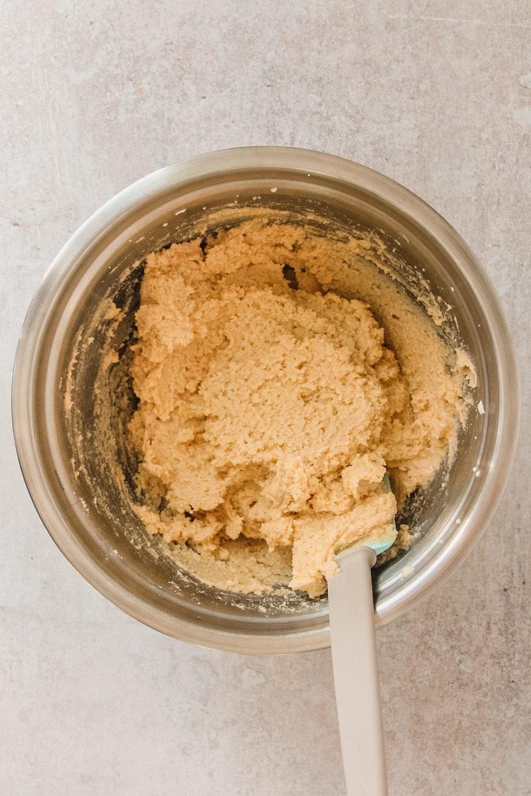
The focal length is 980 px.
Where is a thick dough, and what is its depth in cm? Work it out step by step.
Pixel: (281, 397)
Opposite edges: (246, 222), (319, 592)
Span in pixels = √((319 − 246)² + (592 − 222)²) = 377 px
Actual span ≈ 18.9 cm
Distance from the camera = focal length × actual span / span in pixels = 980 × 18.9 / 377 = 49.1 cm
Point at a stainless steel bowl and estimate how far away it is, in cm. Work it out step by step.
Pixel: (112, 274)
Opposite edges: (36, 509), (474, 258)
Span in pixels = √((474 − 36)² + (509 − 258)²) = 505 px
Actual span ≈ 22.9 cm
Distance from the camera = focal length × actual span / span in pixels = 980 × 22.9 / 505 = 44.4 cm
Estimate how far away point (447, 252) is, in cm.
43.5
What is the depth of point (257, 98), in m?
0.538
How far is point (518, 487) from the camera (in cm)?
55.3
